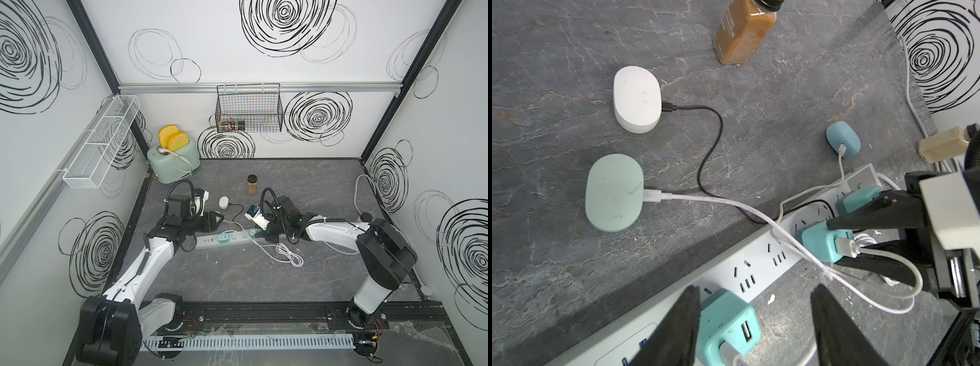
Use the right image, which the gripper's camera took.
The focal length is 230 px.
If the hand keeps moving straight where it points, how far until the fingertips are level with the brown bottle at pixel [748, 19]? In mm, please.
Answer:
About 229 mm
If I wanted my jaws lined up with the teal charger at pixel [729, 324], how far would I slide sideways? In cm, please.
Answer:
1.8 cm left
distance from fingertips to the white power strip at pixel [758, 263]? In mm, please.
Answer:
About 151 mm
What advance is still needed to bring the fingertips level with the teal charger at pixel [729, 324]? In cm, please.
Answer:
About 3.7 cm
